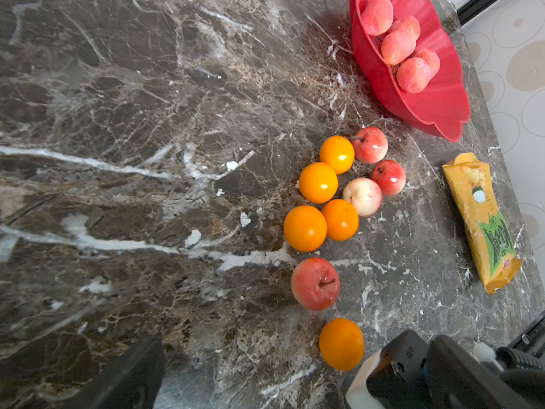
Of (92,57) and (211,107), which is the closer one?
(92,57)

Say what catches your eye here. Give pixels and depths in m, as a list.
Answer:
- yellow-green snack bag (485, 223): 0.381 m
- orange fruit (341, 344): 0.190 m
- red fruit bowl (438, 110): 0.382 m

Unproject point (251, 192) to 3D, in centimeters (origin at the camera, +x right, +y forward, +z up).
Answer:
(-1.5, 21.1, 0.9)

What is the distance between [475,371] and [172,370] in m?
0.148

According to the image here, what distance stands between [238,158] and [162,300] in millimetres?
104

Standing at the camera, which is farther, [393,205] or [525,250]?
[525,250]

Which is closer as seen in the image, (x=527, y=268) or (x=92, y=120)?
(x=92, y=120)

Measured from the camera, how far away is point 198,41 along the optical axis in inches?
8.53

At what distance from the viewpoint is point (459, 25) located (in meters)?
0.640

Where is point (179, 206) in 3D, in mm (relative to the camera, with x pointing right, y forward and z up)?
(-59, 180, -1)

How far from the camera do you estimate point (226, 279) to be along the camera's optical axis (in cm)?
18.5

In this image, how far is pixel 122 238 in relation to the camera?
0.526 ft

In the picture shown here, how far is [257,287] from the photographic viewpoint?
7.70 inches

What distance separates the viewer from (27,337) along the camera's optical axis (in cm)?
13.3

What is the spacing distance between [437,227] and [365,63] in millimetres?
219

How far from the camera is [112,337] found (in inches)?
5.84

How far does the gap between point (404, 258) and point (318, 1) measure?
0.303 meters

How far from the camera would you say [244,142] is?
0.713ft
